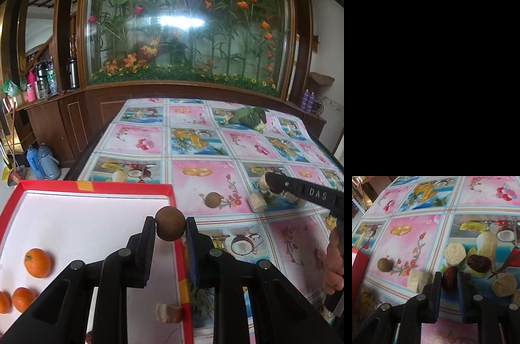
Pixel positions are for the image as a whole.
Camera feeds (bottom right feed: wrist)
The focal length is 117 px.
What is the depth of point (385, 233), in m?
0.217
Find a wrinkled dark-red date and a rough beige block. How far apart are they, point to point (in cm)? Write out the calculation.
Wrinkled dark-red date: pixel (449, 281), depth ≈ 11.6 cm
Rough beige block: pixel (417, 282), depth ≈ 11.6 cm
Gap across the image ≈ 3.4 cm
Depth gap = 11.6 - 11.6 = 0.0 cm
Straight-line distance = √(gap across the image² + depth gap²) = √(3.4² + 0.0²) = 3.4 cm
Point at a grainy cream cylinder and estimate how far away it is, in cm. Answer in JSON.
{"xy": [454, 254], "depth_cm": 13.1}
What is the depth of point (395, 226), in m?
0.216
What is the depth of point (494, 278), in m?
0.116
